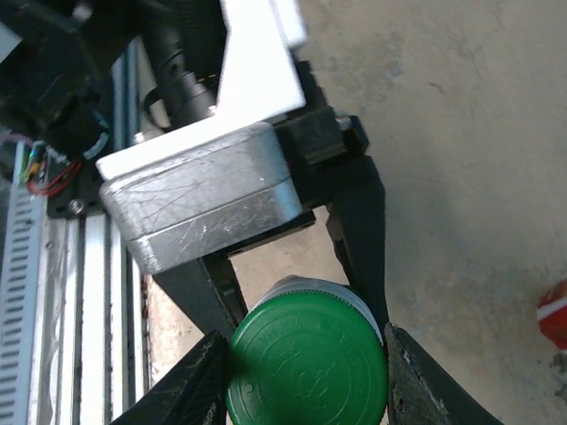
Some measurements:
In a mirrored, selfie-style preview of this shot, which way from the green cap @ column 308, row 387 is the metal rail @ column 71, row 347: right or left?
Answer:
right
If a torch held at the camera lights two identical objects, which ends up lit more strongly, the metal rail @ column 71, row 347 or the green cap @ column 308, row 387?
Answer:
the green cap
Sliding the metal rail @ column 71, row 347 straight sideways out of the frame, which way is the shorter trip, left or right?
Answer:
left
